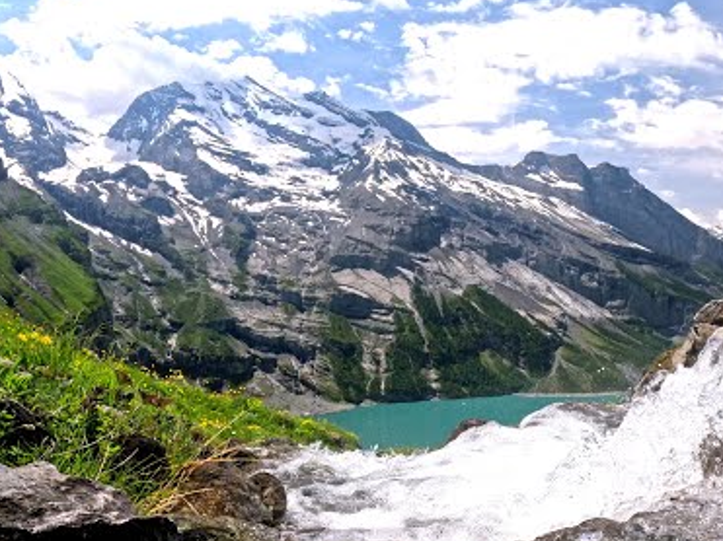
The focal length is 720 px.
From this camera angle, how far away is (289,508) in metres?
11.8

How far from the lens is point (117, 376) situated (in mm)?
15035

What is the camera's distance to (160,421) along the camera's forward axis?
10921mm

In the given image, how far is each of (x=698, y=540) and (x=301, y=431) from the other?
1560 cm

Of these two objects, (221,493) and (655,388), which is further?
(655,388)

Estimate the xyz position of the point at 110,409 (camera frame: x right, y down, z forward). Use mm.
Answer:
(-3160, 1758, 9895)

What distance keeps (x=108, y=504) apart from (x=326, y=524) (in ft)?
18.7

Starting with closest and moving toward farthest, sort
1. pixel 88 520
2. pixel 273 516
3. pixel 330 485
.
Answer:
pixel 88 520 → pixel 273 516 → pixel 330 485

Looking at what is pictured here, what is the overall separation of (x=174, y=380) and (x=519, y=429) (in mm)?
9658

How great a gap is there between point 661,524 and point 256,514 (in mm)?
5223

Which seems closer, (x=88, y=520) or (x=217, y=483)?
(x=88, y=520)

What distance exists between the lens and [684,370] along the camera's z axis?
18764 millimetres

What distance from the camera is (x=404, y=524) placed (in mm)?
11209

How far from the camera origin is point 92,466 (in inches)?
312

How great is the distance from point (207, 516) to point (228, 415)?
35.3ft

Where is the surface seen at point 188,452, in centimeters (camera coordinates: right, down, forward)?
(-223, 238, 1010)

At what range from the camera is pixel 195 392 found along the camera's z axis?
20.9 m

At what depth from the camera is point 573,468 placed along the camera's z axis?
13.2 metres

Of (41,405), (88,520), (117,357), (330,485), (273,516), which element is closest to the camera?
(88,520)

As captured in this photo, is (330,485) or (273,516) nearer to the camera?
(273,516)

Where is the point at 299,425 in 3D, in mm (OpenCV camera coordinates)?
(-1761, 4552, 22189)

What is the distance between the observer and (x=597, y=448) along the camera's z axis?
46.2 feet

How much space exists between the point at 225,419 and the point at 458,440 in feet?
20.1
